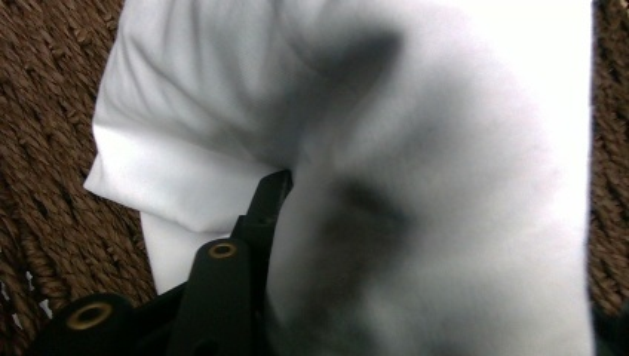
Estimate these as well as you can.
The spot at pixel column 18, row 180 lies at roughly 12 cm from the camera.
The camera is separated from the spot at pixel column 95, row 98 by 12 cm.
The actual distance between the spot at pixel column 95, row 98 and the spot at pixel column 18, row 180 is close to 4 cm.
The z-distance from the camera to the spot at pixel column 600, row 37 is 13 cm.
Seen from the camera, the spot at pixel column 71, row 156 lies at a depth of 12 cm.
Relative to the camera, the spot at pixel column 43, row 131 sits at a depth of 12 cm.
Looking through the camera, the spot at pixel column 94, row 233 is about 12 cm away.
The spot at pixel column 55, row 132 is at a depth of 12 cm.
